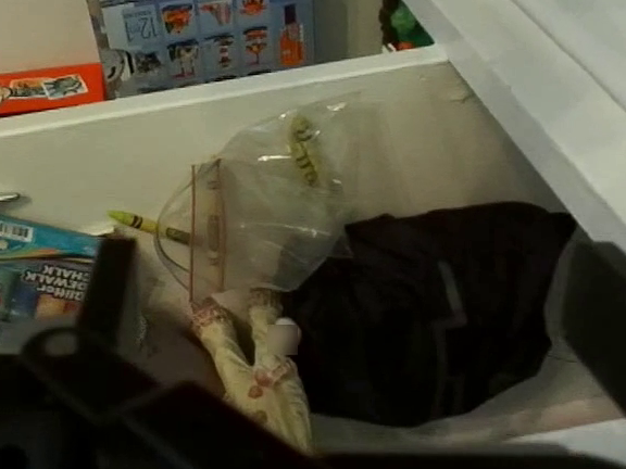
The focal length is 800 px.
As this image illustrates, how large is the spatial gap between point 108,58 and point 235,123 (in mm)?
245

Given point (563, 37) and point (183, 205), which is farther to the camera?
point (183, 205)

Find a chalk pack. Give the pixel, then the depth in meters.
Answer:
(29, 277), 0.519 meters

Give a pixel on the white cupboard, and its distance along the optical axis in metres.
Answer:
[64, 128], 0.485 metres

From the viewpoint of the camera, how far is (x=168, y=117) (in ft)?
1.64

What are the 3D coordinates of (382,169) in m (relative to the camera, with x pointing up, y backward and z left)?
(0.046, -0.570, -0.047)

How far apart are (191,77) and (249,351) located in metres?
0.28

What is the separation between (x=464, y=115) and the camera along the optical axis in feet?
1.83

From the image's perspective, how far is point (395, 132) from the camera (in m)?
0.55

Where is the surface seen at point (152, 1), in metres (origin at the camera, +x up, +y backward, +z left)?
(0.205, -0.677, 0.140)

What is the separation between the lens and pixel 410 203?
1.958 ft

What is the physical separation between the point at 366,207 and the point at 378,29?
306 millimetres

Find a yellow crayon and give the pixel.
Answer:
[138,223]

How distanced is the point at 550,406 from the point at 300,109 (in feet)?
1.01

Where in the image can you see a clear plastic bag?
[282, 191]

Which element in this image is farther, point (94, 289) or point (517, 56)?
point (517, 56)

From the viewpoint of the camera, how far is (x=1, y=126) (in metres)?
0.48

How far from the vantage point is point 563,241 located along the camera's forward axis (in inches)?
22.86

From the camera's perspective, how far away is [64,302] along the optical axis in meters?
0.54

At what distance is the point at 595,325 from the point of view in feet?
0.52

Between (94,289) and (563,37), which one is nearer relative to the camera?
(94,289)
